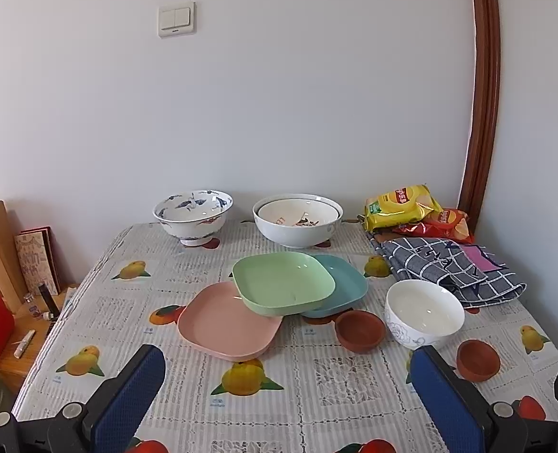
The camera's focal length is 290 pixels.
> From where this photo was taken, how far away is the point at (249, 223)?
29.0 inches.
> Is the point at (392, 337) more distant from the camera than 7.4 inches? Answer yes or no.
Yes.
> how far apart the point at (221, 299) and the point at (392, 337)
10.7 inches.
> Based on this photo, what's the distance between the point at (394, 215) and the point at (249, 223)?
13.8 inches.
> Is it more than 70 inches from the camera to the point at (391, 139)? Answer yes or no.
No.
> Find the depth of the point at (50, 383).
11.0 inches.
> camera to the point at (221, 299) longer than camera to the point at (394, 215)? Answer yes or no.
No.
